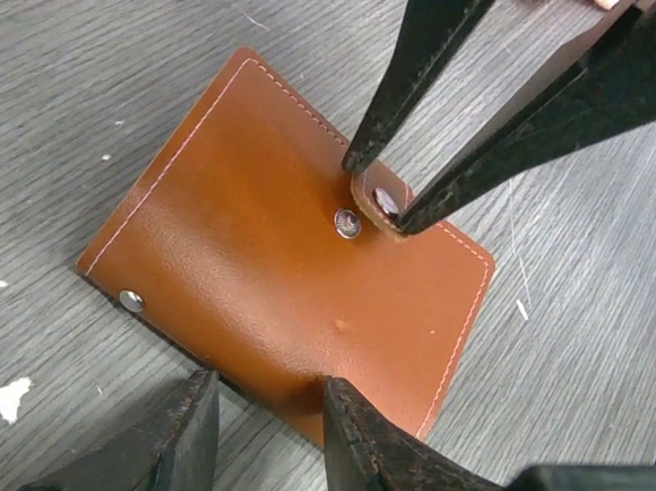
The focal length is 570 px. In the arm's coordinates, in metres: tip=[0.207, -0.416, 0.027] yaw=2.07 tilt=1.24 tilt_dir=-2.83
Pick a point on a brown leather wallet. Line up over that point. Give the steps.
Brown leather wallet: at (295, 303)
Going straight down, the gripper lands at: (268, 387)
Error right in the image ≈ 0.004 m
Error up in the image ≈ 0.022 m
Image right, in the arm's axes = (cos(yaw), sin(yaw)) = (cos(2.07), sin(2.07)) = (-0.479, 0.878)
Image up, in the arm's axes = (-sin(yaw), cos(yaw)) = (-0.878, -0.479)
Move = error right * image right + error up * image up = 0.004 * (-0.479, 0.878) + 0.022 * (-0.878, -0.479) = (-0.021, -0.007) m
Target = tip + move = (0.207, -0.416) + (-0.021, -0.007) = (0.186, -0.423) m
Length of the move = sqrt((-0.021)^2 + (-0.007)^2) = 0.022 m
Lined up to begin with (within 0.02 m)? 0.022 >= 0.02, so no
